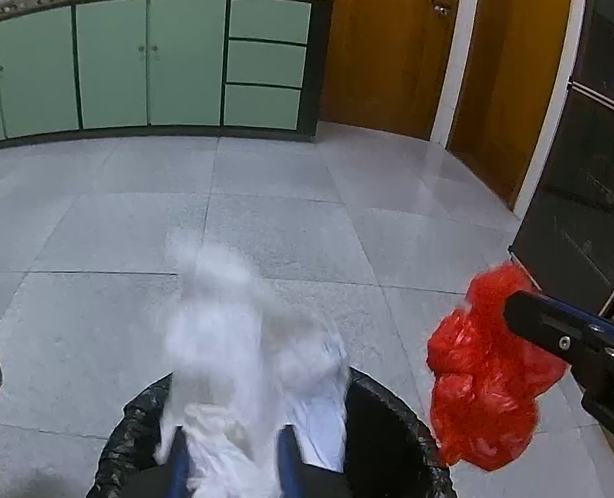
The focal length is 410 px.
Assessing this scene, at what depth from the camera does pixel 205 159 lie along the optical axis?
165.9 centimetres

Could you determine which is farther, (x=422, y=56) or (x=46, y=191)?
(x=422, y=56)

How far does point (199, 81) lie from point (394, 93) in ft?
4.220

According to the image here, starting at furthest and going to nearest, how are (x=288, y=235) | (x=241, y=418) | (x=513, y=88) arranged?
(x=513, y=88), (x=288, y=235), (x=241, y=418)

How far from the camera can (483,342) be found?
173mm

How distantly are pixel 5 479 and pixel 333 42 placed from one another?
2521 millimetres

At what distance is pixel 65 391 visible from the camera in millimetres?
638

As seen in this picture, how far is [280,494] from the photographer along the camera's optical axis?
0.093 m

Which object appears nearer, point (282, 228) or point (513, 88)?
point (282, 228)

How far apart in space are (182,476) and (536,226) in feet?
4.501

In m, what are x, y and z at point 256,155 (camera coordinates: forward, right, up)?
(1.772, -0.214, 0.424)

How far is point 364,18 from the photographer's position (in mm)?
2160

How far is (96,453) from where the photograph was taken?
1.808ft

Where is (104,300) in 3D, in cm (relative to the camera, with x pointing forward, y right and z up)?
(86.7, -48.0, -11.0)

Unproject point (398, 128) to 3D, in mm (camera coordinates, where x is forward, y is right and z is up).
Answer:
(2596, 634, 823)

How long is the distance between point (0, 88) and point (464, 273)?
89.19 inches

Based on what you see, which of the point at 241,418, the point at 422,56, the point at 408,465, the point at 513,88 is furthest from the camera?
the point at 422,56

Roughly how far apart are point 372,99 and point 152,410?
2.469 metres

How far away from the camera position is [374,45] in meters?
2.264

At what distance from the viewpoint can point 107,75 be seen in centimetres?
164.8

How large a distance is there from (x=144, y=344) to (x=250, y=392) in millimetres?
746

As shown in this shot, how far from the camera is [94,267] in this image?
3.166ft
